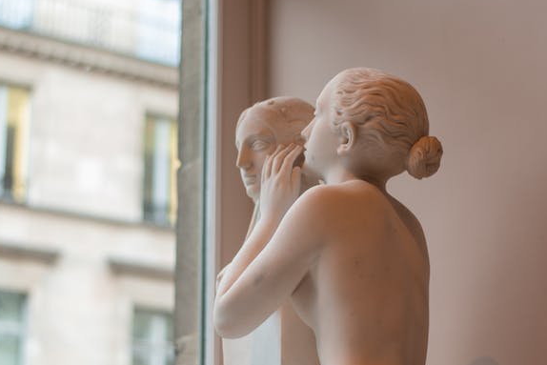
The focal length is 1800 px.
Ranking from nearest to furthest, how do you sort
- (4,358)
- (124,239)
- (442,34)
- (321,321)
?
1. (321,321)
2. (442,34)
3. (4,358)
4. (124,239)

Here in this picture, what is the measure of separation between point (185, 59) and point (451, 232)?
4.09 ft

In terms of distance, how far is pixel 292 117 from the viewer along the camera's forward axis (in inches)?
135

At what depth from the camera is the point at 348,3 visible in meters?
4.28

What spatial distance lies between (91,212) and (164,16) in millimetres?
1772

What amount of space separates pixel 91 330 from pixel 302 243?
13.7 feet

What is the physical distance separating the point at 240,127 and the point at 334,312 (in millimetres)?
599

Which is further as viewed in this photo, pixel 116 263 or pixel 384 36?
pixel 116 263

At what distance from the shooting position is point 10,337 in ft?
19.6

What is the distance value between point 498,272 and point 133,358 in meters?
3.52

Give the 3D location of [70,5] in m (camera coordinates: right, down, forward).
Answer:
(-0.74, -0.65, 6.57)

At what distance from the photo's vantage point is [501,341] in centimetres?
351

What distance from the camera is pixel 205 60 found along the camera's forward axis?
462 cm

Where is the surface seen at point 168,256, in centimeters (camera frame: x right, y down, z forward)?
(-45, 32, 771)

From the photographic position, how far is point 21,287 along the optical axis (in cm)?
633

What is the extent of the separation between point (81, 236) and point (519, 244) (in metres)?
4.19

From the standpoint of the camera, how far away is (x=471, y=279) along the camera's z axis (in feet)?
11.9

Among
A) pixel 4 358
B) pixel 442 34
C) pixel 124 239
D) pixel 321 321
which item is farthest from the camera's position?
pixel 124 239

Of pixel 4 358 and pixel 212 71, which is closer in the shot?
pixel 212 71

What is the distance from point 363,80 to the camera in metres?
3.10

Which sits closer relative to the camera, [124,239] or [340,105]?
[340,105]

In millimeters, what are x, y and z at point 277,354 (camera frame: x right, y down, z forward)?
(8, 308, 3215)

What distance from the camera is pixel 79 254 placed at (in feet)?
24.6
